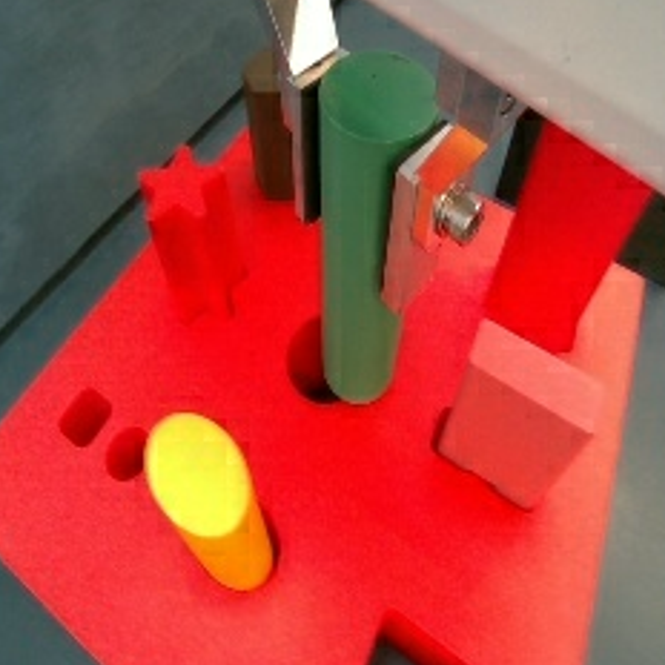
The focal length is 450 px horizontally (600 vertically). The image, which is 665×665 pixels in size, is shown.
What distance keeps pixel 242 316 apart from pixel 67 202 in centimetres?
15.6

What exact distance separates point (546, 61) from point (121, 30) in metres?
0.33

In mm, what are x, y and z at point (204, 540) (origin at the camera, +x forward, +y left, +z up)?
(121, 34, -42)

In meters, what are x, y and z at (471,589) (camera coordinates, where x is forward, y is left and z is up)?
(0.160, -0.050, -0.069)

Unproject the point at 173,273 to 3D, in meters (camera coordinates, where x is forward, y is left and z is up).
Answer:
(0.189, 0.067, 0.019)

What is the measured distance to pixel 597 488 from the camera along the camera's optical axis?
0.17 meters

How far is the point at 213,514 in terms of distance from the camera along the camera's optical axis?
0.12 metres

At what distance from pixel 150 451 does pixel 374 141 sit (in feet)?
0.29

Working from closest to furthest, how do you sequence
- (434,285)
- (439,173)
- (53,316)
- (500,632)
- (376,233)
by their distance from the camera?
(439,173), (376,233), (500,632), (434,285), (53,316)

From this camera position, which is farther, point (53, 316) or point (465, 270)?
point (53, 316)

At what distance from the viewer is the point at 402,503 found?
0.17m

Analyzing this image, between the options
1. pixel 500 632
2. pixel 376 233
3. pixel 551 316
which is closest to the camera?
pixel 376 233

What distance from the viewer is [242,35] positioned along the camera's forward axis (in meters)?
0.36

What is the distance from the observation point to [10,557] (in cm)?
16.4

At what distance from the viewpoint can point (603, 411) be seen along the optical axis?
190 mm

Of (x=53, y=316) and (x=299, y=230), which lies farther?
(x=53, y=316)

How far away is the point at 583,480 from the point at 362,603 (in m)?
0.10

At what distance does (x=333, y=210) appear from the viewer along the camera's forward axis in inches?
5.21

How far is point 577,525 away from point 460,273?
0.325 ft

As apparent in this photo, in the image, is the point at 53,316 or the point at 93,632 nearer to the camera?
the point at 93,632

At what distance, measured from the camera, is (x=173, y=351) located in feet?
0.67

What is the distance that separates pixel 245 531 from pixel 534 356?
0.10 m

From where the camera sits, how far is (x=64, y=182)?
11.12 inches
